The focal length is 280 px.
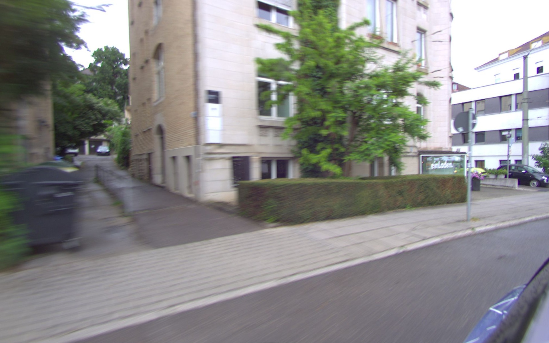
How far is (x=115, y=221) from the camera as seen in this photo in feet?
24.5

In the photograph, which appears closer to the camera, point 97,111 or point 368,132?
point 368,132

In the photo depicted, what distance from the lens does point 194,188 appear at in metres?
10.4

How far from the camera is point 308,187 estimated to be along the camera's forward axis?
7002 mm

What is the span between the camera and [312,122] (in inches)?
461

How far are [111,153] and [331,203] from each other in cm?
5001

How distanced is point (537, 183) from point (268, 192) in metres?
22.9

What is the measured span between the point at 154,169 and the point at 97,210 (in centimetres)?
711

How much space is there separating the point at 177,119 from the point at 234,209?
224 inches

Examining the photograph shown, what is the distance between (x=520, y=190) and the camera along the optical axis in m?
17.0

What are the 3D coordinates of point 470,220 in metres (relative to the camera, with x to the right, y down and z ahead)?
(5.30, 1.33, 7.54)

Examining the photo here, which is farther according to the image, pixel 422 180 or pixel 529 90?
pixel 529 90

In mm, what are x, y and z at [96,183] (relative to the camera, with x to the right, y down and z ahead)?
(-10549, 870, 17197)

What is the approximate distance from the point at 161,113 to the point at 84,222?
7944 millimetres

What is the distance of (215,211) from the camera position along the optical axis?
8242 mm

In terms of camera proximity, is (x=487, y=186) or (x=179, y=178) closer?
(x=179, y=178)

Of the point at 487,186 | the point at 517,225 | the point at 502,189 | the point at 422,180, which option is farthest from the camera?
the point at 487,186

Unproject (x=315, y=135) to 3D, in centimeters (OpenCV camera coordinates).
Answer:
(190, -134, 1196)

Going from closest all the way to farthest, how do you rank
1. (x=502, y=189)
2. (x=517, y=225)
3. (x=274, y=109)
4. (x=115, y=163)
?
1. (x=517, y=225)
2. (x=274, y=109)
3. (x=502, y=189)
4. (x=115, y=163)

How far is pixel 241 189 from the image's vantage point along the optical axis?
739 centimetres

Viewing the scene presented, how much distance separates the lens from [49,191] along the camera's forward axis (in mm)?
4500

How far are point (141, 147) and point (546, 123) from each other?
35.7 metres

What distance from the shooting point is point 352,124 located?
33.5ft
